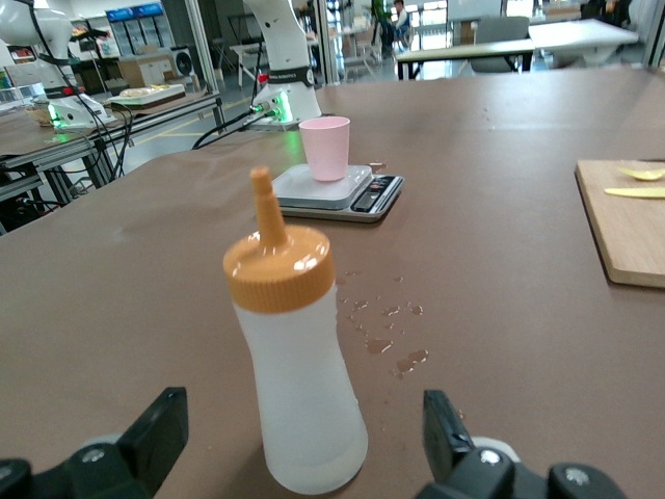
Distance between the pink cup at (324,134) and the orange cap at (277,269) please 42.5cm.
From the camera's point of view, which is nearer: the pink cup at (324,134) or the orange cap at (277,269)? The orange cap.
Is the pink cup at (324,134)'s width under 2.7cm? No.
Figure out the length of the pink cup at (324,134). 9.9cm.
